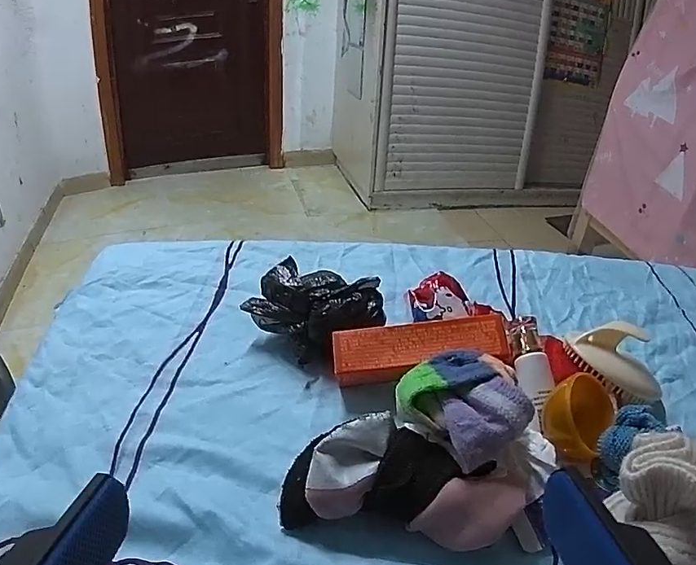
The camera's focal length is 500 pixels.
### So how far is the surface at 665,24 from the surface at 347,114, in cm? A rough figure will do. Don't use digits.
One hundred forty-five centimetres

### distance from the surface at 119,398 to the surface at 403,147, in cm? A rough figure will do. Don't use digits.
One hundred ninety-five centimetres

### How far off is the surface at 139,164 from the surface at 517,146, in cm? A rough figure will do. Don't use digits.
One hundred eighty-six centimetres

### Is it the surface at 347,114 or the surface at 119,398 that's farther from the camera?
The surface at 347,114

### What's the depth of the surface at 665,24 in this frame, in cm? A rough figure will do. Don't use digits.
One hundred thirty-one centimetres

